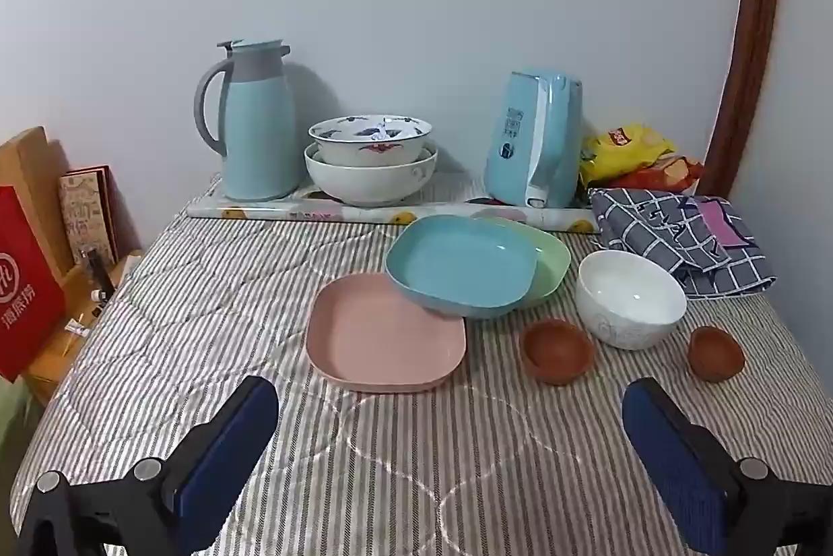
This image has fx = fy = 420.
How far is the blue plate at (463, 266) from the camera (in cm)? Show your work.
True size ~ 14.3 cm
Edges: (388, 254), (533, 278)
Size in pixels = sqrt((533 - 388)**2 + (278 - 254)**2) = 147 px
Distance = focal length * true size / size in pixels = 420 * 14.3 / 147 = 40.9 cm
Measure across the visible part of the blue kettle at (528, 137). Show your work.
True size ~ 12.7 cm
Edges: (493, 135), (580, 142)
Size in pixels = sqrt((580 - 493)**2 + (142 - 135)**2) = 87 px
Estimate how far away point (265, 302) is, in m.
0.410
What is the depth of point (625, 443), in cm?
30.4
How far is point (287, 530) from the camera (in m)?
0.228
